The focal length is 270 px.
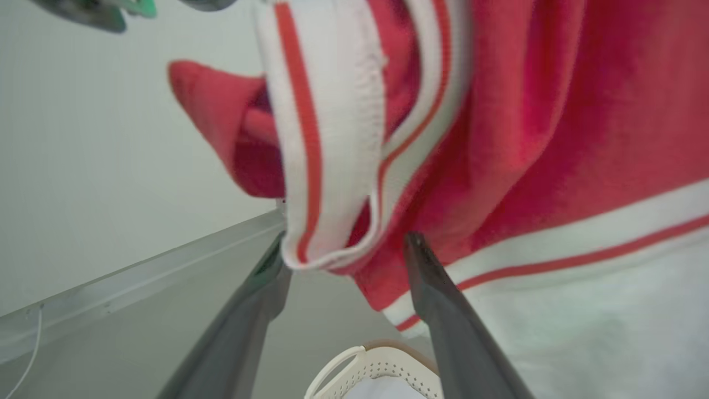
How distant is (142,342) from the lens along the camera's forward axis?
21.53 inches

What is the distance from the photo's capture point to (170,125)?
58.3 cm

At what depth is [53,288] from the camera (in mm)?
553

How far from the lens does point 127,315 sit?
62.8 centimetres

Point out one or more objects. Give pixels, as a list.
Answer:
- white basket (376, 366)

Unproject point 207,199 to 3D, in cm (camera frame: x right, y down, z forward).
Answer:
(-36.9, -5.9, 70.4)

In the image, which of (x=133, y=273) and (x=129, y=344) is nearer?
(x=129, y=344)

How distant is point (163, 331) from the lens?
1.926 ft

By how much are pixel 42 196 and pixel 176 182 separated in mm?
232

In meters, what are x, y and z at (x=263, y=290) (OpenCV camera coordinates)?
(-0.025, 0.020, 0.080)

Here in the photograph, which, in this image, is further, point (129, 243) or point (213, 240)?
point (213, 240)

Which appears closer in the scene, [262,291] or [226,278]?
[262,291]

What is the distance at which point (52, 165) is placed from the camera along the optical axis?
483 mm

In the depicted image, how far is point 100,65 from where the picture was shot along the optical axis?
18.57 inches

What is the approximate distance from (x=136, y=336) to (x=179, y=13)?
678 millimetres

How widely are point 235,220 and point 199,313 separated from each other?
0.864 feet

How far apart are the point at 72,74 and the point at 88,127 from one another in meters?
0.09

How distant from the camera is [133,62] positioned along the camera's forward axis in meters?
0.51
